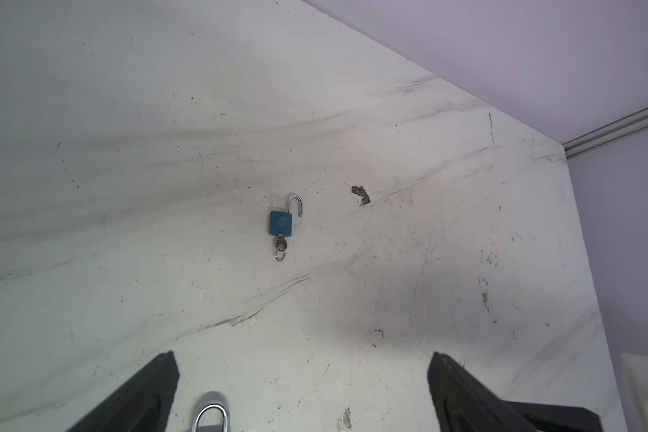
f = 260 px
TCP to the smaller blue padlock located at column 280, row 219 along tool axis = 20 centimetres.
measured fingertip distance to the dark stain located at column 356, row 190 = 28 centimetres.
